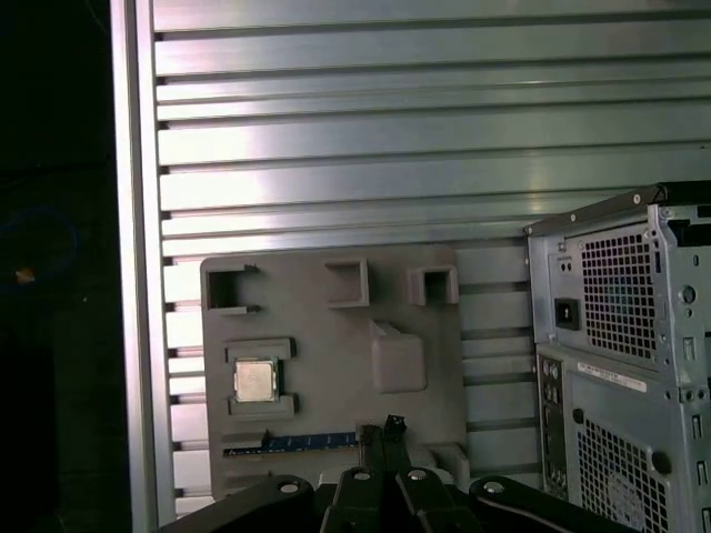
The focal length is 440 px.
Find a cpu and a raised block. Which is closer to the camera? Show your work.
Cpu: pixel (254, 381), depth ≈ 36.0 cm
Raised block: pixel (398, 356), depth ≈ 23.7 cm
Depths: 23.7 < 36.0
Closer to the camera: raised block
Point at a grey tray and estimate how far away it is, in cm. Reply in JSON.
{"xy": [321, 334], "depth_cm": 37.6}
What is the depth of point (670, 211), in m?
0.220
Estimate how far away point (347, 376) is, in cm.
37.6
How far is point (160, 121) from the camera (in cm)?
38.8
